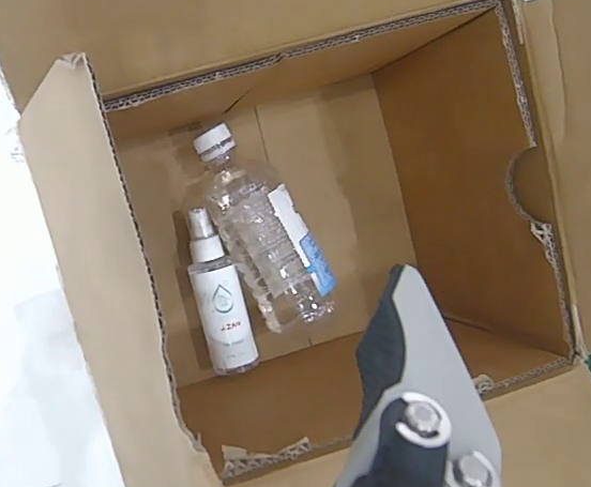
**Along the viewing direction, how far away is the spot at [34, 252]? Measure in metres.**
about 0.399 m

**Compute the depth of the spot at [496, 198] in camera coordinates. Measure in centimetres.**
about 41.2 cm

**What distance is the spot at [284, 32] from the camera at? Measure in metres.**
about 0.291 m

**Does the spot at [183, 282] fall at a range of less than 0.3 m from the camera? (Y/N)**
N

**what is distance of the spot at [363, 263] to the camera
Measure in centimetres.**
about 49.7 cm

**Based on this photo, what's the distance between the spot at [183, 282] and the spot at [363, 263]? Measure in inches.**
about 6.5 in

